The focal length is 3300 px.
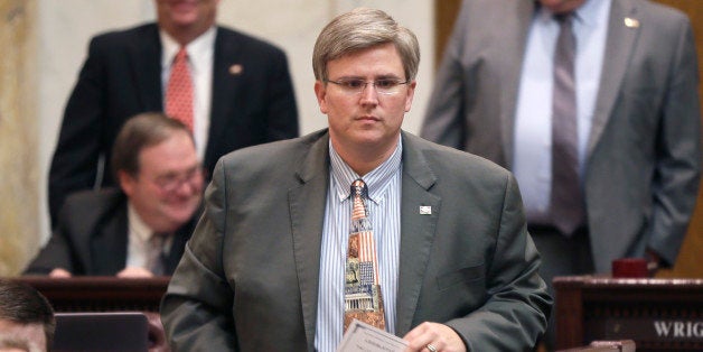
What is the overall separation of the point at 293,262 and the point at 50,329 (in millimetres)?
742

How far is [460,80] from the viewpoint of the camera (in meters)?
12.4

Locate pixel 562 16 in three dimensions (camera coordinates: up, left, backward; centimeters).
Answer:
(58, -77, -1202)

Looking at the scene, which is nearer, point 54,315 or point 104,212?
point 54,315

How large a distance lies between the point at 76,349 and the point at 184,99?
16.4 ft

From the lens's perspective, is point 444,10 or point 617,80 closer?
point 617,80

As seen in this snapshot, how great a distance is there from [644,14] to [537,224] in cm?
93

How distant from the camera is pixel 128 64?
13.5 metres

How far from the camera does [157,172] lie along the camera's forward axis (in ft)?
40.1

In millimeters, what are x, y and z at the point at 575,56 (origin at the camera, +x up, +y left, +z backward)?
(431, -811, -11930)

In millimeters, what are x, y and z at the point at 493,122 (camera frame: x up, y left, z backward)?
(193, -514, -11969)

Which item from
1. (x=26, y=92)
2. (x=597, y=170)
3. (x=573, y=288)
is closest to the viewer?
(x=573, y=288)

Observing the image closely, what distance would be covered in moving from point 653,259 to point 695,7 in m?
4.14

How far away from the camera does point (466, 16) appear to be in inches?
488

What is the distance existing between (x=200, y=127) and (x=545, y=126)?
1.92m

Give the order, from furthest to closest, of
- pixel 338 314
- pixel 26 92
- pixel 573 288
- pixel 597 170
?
pixel 26 92, pixel 597 170, pixel 573 288, pixel 338 314

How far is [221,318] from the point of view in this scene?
7.91 metres

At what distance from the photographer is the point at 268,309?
7.68 metres

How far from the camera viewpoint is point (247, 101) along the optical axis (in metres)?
13.3

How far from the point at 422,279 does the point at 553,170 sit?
4205mm

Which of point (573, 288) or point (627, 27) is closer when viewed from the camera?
point (573, 288)

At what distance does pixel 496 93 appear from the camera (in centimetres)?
1197

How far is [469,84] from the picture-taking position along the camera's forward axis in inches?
481
